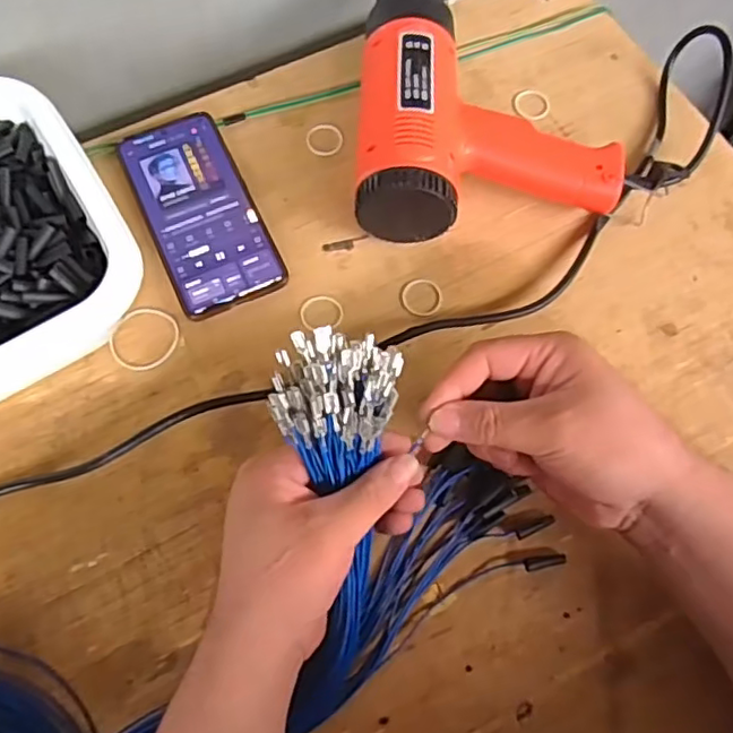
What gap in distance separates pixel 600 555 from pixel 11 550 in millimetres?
360

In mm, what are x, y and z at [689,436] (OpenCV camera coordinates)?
(214, 46, 448)

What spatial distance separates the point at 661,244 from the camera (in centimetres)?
51.0

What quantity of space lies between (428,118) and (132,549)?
1.116 ft

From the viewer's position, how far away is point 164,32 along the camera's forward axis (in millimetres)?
556

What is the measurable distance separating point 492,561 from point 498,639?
0.146 ft

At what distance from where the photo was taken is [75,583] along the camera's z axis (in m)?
0.409

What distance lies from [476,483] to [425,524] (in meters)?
0.041

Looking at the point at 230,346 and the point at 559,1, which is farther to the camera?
the point at 559,1

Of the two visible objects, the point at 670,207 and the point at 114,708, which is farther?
the point at 670,207

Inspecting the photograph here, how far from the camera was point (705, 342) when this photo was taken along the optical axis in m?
0.476

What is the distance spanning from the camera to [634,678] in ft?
1.285

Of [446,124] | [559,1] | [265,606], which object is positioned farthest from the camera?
[559,1]

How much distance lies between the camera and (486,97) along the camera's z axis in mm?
555

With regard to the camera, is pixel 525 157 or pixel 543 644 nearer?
pixel 543 644

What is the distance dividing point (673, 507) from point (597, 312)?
18.0cm

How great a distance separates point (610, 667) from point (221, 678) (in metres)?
0.226

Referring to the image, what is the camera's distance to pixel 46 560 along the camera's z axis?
414 millimetres

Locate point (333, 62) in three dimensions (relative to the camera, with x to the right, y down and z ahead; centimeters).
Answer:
(-2.8, -25.7, 57.3)

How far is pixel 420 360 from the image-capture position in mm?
482

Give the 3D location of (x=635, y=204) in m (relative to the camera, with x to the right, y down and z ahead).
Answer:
(0.204, -0.123, 0.513)

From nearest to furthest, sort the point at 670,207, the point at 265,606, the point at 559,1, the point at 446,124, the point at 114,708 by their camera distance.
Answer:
the point at 265,606
the point at 114,708
the point at 446,124
the point at 670,207
the point at 559,1

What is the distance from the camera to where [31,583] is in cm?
40.8
